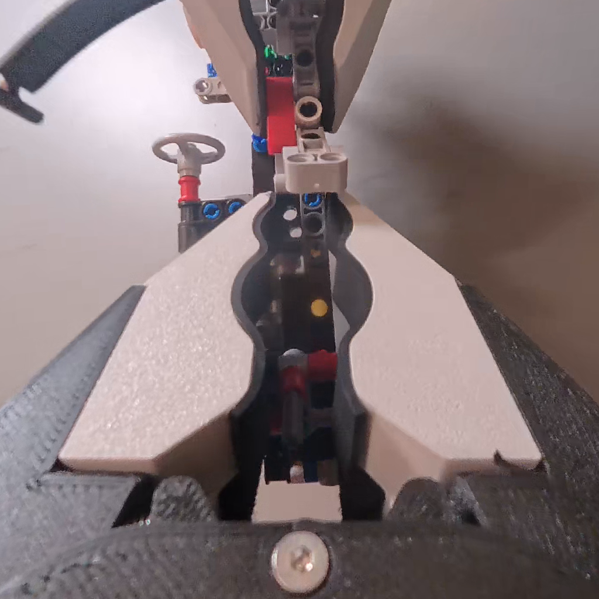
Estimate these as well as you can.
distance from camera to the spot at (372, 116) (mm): 244
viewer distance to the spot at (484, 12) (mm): 237
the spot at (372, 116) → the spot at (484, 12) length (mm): 83
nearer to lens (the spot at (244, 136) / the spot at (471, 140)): spot at (471, 140)
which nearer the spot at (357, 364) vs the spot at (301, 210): spot at (357, 364)
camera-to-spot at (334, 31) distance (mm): 114
